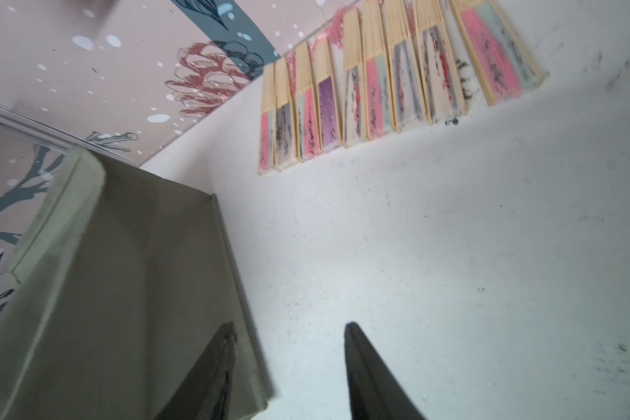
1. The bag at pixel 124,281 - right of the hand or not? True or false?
False
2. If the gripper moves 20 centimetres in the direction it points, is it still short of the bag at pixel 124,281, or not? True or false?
False
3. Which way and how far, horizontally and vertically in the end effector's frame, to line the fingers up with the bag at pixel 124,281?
Left: 17.5 centimetres, then down: 11.3 centimetres
